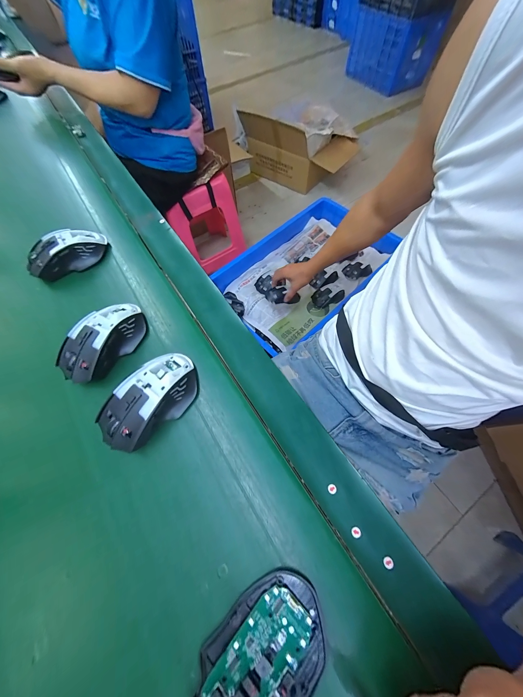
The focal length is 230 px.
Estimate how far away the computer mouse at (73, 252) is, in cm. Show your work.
Edge pixels: (27, 268), (107, 240)
Real span: about 13.5 cm
Span in the image = sqrt((107 - 27)^2 + (268 - 240)^2) = 85 px
Distance = focal length * real span / span in the image = 230 * 13.5 / 85 = 36.5 cm
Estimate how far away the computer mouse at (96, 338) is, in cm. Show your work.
Edge pixels: (63, 374), (139, 307)
Real span: about 12.9 cm
Span in the image = sqrt((139 - 63)^2 + (374 - 307)^2) = 101 px
Distance = focal length * real span / span in the image = 230 * 12.9 / 101 = 29.4 cm
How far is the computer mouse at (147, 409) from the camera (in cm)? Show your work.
Edge pixels: (102, 436), (194, 366)
Real span: about 12.9 cm
Span in the image = sqrt((194 - 102)^2 + (436 - 366)^2) = 116 px
Distance = focal length * real span / span in the image = 230 * 12.9 / 116 = 25.6 cm
